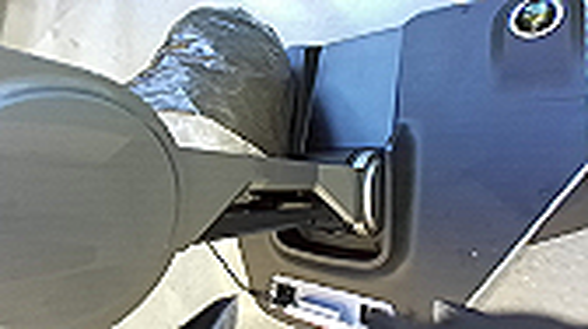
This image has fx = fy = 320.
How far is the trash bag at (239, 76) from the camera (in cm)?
44.7
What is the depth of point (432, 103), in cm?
45.3
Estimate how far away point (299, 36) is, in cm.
92.0
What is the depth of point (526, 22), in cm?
40.1
